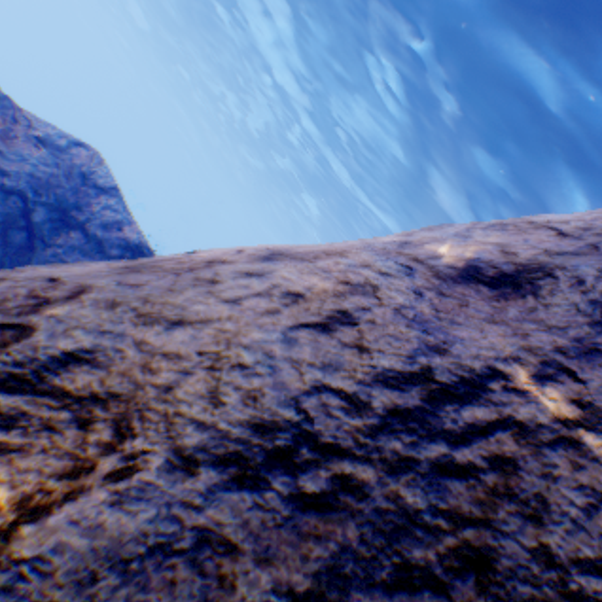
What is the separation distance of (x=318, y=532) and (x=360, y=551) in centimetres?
9

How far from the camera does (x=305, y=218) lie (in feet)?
127

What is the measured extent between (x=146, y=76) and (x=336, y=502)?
222 feet

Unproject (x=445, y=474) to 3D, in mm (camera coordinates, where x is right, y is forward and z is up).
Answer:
(343, 1471, -387)

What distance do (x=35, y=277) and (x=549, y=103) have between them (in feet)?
35.4

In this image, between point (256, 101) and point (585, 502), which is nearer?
point (585, 502)

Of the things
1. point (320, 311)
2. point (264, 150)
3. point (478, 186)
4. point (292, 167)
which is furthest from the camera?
point (264, 150)

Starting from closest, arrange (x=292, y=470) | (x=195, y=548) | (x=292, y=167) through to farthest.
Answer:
(x=195, y=548) < (x=292, y=470) < (x=292, y=167)

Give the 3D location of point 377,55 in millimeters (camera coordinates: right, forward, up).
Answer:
(2068, 15282, 6604)

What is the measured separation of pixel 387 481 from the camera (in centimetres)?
143

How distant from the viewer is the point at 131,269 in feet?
7.11

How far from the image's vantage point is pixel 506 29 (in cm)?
1021

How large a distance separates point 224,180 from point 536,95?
2145 inches

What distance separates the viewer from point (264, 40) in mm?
22469

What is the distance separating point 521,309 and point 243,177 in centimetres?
4954

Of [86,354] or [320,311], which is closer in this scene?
[86,354]

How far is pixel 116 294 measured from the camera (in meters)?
1.84

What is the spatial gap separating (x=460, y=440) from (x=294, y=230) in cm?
4437

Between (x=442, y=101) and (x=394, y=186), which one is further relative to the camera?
(x=394, y=186)

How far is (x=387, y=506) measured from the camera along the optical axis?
4.61 ft

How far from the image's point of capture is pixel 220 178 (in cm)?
6494

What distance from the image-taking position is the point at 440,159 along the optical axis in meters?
16.3

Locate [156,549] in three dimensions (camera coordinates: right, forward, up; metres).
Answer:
(-0.25, 1.25, -0.44)
